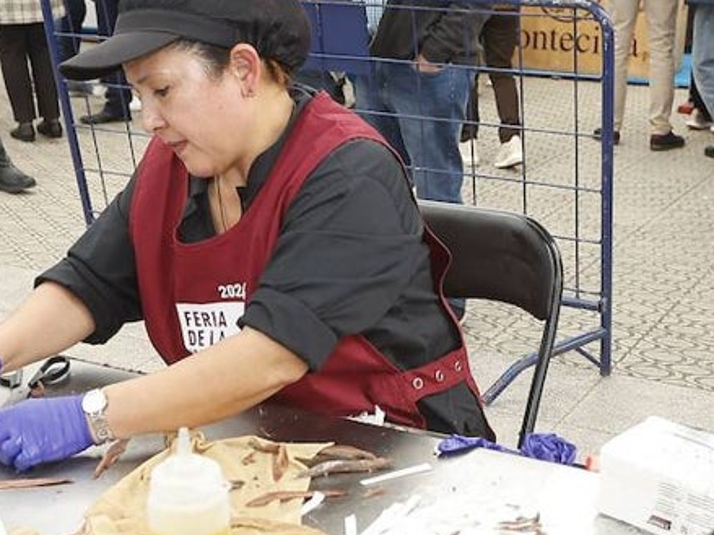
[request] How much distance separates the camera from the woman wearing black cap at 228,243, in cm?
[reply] Somewhere near 219.0 cm.
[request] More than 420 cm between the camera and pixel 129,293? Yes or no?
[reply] no
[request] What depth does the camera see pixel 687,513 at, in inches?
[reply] Approximately 65.9 in.
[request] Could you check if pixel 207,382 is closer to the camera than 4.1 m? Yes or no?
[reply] yes
